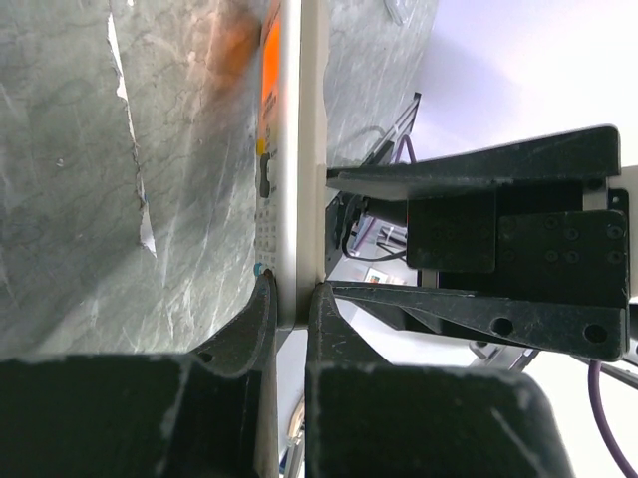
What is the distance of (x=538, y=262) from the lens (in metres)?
0.174

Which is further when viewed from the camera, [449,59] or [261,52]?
[449,59]

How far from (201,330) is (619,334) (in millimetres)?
199

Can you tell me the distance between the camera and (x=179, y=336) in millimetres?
206

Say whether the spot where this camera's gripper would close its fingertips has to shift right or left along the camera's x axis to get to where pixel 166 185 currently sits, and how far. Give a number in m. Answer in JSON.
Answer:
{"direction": "left", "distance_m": 0.053}

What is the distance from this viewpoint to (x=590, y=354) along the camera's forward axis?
14.8cm

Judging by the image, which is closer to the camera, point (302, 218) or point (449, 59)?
point (302, 218)

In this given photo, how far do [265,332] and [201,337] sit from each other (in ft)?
0.499

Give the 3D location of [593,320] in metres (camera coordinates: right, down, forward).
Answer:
(0.107, 0.031, 0.150)

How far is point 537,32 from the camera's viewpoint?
1.872ft

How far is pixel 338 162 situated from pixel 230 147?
7.66 inches

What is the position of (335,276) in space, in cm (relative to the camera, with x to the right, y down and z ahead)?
(2.5, 4.9, 55.3)

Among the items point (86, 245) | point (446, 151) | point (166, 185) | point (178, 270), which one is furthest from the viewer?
point (446, 151)

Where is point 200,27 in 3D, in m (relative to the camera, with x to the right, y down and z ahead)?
(-0.042, -0.077, 0.139)

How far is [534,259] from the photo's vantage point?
0.573ft

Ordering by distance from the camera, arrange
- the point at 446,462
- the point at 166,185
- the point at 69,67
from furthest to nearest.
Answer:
the point at 166,185 > the point at 69,67 > the point at 446,462

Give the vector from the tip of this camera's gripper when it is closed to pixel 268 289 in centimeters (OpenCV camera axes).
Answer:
(-1.0, -0.2, -2.4)

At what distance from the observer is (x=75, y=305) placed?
131 millimetres

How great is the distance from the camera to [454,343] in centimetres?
112.8

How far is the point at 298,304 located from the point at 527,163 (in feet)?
0.388

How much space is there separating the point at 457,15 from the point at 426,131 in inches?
7.80

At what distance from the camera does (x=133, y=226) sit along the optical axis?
143 millimetres

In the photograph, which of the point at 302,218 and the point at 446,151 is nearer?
the point at 302,218

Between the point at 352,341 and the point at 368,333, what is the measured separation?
1.204 meters

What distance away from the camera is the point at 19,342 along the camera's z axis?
0.380 feet

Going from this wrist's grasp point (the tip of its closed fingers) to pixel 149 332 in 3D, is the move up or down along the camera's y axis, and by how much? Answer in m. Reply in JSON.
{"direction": "down", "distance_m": 0.024}

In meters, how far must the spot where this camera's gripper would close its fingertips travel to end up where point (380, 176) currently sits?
0.057
